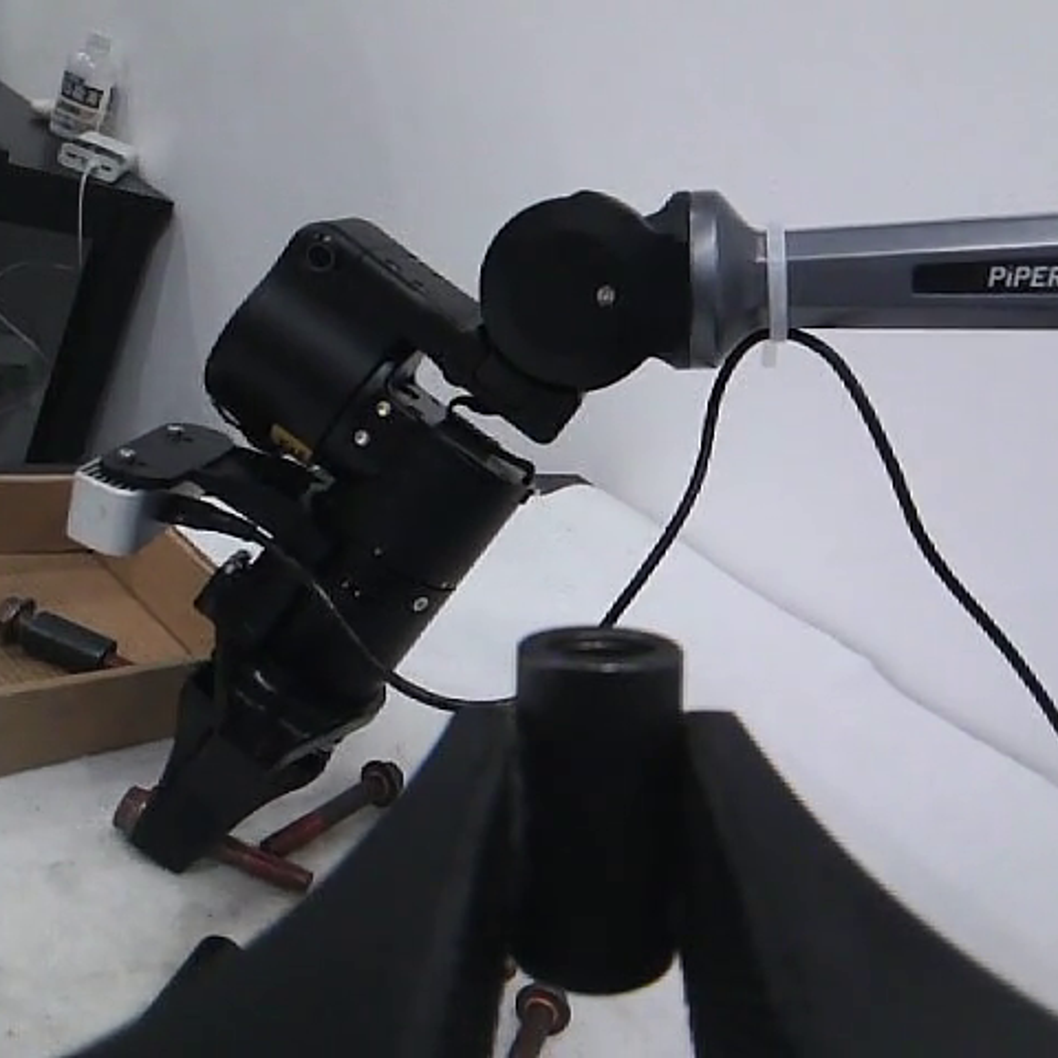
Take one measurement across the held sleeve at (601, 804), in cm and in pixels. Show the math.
Real span ≈ 3.4 cm
Opposite edges: (601, 629), (601, 995)
Span in pixels = 995 - 629 = 366 px
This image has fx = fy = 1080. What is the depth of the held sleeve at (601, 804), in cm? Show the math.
Distance = focal length × real span / span in pixels = 1080 × 3.4 / 366 = 10.0 cm
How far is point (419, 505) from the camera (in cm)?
34.4
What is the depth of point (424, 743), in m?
0.522
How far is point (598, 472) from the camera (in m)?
1.000
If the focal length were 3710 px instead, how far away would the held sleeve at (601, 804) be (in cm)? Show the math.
Distance = focal length × real span / span in pixels = 3710 × 3.4 / 366 = 34.5 cm
